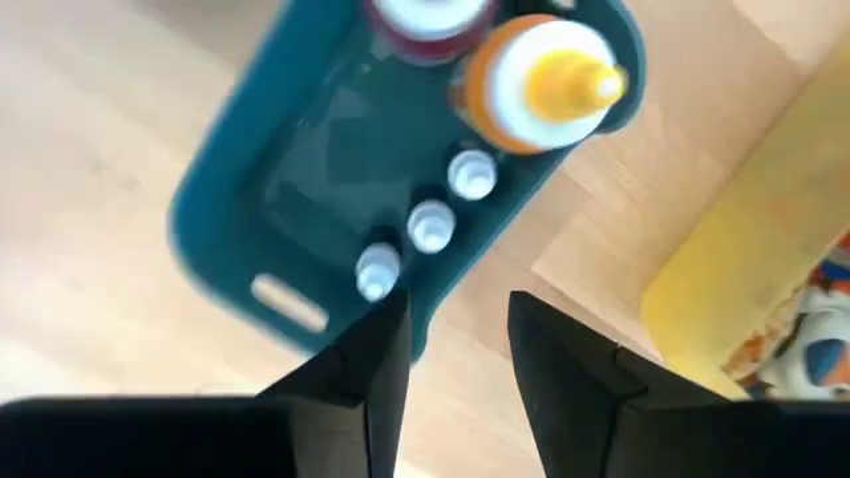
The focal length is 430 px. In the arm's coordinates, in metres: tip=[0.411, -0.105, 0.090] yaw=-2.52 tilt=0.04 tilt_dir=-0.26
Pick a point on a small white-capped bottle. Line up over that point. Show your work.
Small white-capped bottle: at (473, 174)
Spot straight below the gripper: (455, 234)
Offset right in the image ≈ 0.005 m
Offset up in the image ≈ 0.023 m
Image right, in the arm's axes = (cos(yaw), sin(yaw)) = (cos(-2.52), sin(-2.52)) = (-0.813, -0.582)
Image up, in the arm's axes = (-sin(yaw), cos(yaw)) = (0.582, -0.813)
Move = offset right × image right + offset up × image up = 0.005 × (-0.813, -0.582) + 0.023 × (0.582, -0.813) = (0.009, -0.022) m
Target = tip + move = (0.411, -0.105) + (0.009, -0.022) = (0.420, -0.127) m
Distance to move = √(0.009² + (-0.022)²) = 0.024 m
Lined up before the move (within 0.02 m)? 0.024 ≥ 0.02, so no
